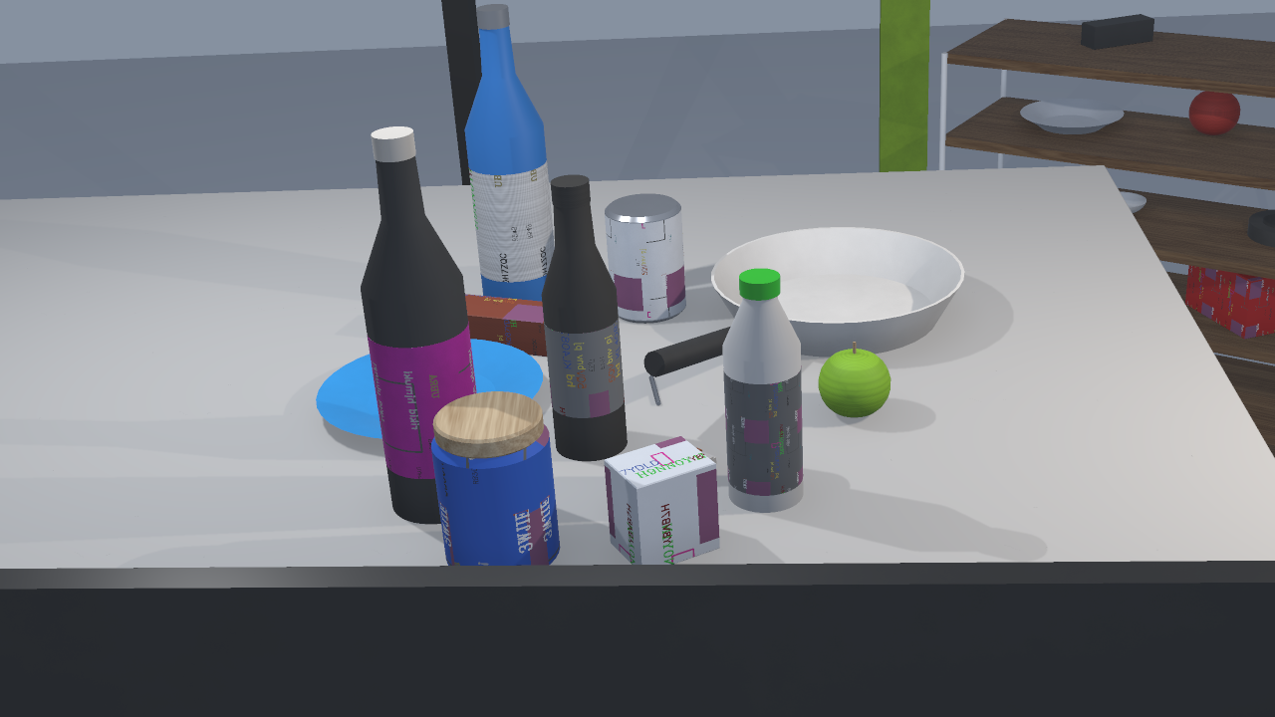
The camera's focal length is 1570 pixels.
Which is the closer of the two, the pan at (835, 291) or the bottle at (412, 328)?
the bottle
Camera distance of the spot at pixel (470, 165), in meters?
1.51m
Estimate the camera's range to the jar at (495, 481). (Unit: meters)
1.08m
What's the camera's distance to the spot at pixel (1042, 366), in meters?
1.39m
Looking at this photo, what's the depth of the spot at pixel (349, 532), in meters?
1.20m
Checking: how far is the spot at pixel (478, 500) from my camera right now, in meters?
1.09m
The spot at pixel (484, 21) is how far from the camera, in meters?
1.45m
